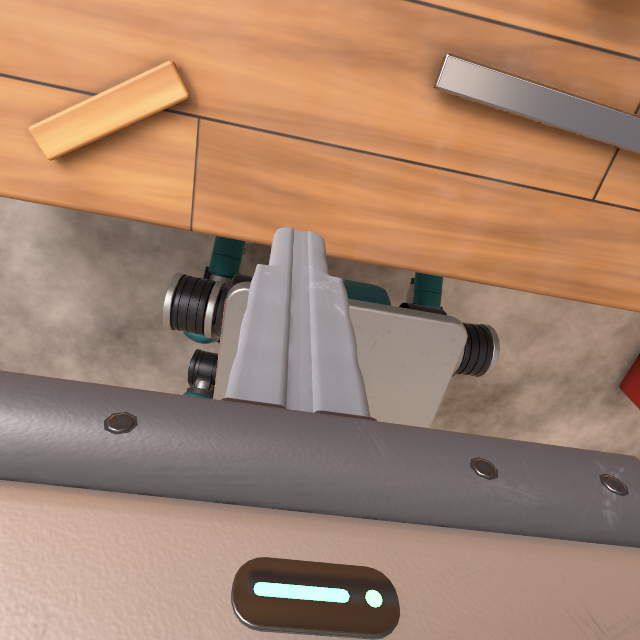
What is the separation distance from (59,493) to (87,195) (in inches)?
15.95

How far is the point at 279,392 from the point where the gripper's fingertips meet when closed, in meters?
0.115

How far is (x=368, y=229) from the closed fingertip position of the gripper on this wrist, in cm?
23.3

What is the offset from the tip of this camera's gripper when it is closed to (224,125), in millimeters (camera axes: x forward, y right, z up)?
(172, -67, 130)

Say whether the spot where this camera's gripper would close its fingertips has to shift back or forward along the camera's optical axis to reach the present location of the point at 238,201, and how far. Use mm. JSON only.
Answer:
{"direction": "forward", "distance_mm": 203}

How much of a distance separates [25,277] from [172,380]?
48.3cm

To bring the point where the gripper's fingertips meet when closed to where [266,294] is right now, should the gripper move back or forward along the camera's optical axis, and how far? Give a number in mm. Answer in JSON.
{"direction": "back", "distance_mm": 66}

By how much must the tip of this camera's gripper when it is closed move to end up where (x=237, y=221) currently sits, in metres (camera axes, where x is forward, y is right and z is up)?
(0.212, -0.064, 0.060)

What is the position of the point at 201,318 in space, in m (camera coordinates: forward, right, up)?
(0.713, -0.182, 0.002)

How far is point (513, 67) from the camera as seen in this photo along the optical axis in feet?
1.197

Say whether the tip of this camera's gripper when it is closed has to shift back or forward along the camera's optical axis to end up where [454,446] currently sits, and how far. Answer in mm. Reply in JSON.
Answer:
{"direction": "back", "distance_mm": 125}

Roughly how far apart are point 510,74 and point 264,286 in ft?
1.052

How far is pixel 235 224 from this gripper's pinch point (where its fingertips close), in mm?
230

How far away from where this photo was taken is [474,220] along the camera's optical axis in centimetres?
42.5

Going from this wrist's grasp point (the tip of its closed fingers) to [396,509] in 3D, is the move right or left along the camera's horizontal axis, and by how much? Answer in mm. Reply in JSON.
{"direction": "right", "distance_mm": 22}

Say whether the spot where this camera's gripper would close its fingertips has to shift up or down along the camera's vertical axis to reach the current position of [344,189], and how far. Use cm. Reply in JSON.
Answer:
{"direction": "up", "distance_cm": 8.6}

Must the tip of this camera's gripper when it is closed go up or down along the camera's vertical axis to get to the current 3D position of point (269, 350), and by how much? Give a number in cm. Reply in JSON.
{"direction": "down", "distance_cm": 3.6}

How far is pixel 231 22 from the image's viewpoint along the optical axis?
1.128ft

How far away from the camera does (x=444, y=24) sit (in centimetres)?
34.9

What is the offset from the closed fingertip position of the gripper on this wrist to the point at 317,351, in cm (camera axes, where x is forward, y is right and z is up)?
(-8.8, 1.0, -3.7)
